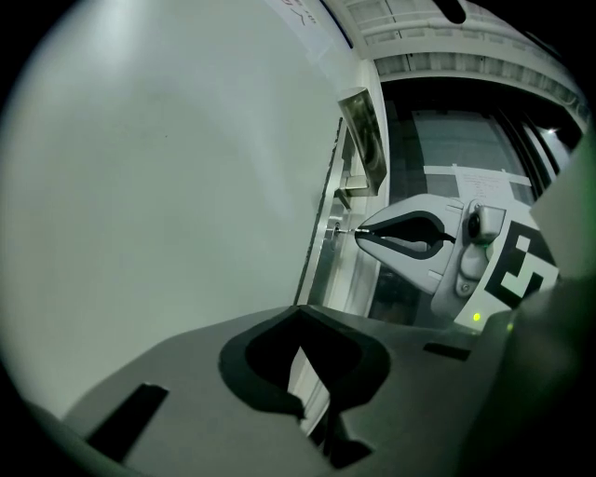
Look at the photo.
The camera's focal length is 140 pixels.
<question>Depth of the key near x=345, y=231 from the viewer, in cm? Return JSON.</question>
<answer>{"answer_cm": 20.7}</answer>
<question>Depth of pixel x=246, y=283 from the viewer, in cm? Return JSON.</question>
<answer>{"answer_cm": 10.1}</answer>
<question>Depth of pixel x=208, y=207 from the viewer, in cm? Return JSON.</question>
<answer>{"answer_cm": 7.5}</answer>
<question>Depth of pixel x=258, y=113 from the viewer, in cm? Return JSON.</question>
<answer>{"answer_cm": 8.8}</answer>
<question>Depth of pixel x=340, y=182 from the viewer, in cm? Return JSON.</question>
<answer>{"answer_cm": 17.2}</answer>
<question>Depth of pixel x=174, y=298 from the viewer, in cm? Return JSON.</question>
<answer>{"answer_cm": 6.2}</answer>
